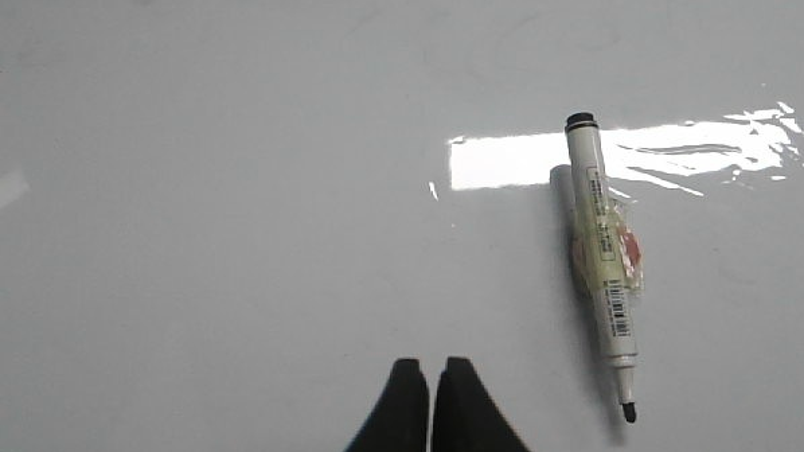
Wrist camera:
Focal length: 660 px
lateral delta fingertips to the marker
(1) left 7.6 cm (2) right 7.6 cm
2

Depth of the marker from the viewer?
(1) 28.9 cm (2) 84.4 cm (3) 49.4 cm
1

